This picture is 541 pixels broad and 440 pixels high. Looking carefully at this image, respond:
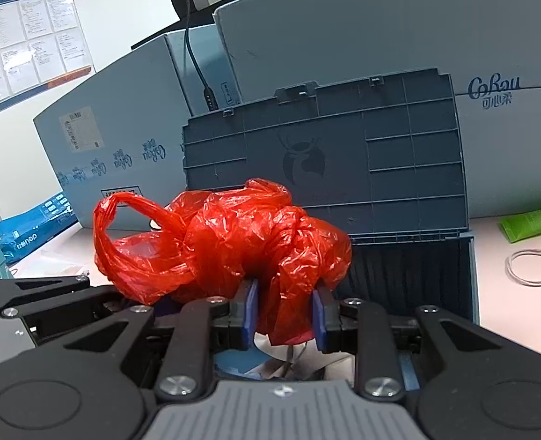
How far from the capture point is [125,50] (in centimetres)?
237.8

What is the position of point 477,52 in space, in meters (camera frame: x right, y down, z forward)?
(0.187, -0.150, 0.248)

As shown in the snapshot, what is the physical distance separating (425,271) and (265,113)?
0.154 meters

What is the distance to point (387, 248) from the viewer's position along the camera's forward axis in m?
0.211

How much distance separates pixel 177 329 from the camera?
3.21 inches

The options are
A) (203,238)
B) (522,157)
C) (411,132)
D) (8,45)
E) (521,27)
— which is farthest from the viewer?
(8,45)

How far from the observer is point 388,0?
0.256 meters

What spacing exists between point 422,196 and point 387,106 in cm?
6.0

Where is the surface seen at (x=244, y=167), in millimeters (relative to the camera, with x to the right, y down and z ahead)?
(-19, -38, 254)

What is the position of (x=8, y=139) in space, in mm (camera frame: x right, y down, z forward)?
(-1575, -452, 1605)

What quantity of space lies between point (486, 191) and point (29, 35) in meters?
2.523

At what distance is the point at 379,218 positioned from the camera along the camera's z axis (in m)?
0.211

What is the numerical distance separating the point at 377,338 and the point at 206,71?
0.411 meters

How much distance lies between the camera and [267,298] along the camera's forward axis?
13.8cm

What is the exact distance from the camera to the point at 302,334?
141 millimetres

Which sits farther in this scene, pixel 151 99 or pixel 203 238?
pixel 151 99

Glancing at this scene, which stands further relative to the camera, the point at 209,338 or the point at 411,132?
the point at 411,132

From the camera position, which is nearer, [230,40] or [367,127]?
[367,127]

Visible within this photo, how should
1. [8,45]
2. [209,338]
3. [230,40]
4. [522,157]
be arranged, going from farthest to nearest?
[8,45], [230,40], [522,157], [209,338]

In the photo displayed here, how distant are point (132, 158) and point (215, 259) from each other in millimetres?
424

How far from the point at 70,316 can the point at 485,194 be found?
1.217ft

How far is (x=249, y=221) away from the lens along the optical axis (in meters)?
0.143

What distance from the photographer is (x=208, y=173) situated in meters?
0.270
